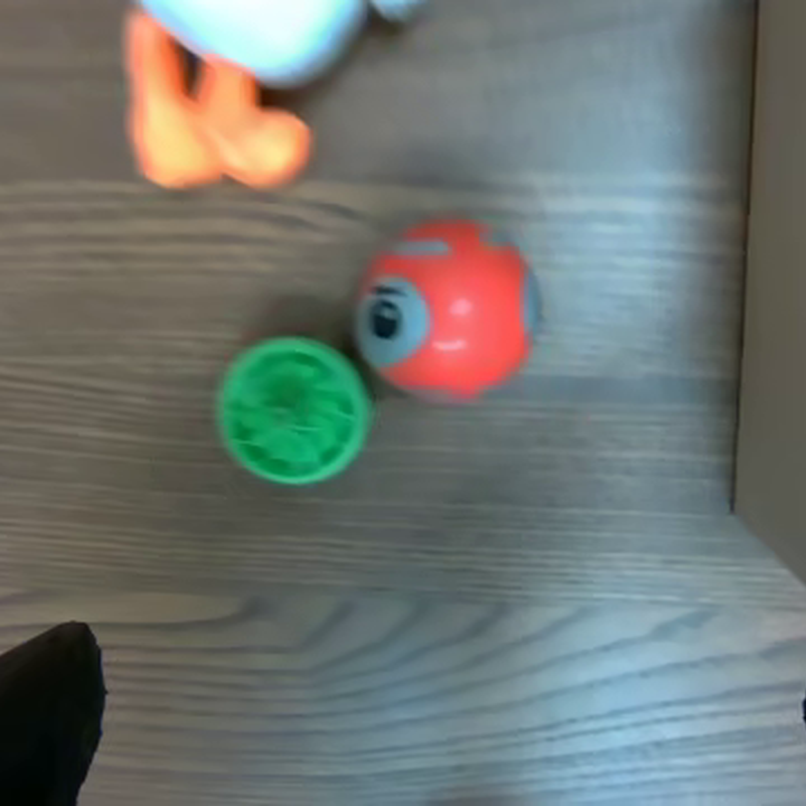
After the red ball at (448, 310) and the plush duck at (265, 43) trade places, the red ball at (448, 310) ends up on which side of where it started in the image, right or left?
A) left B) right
A
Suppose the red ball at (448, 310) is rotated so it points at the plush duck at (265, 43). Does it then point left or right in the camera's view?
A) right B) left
B
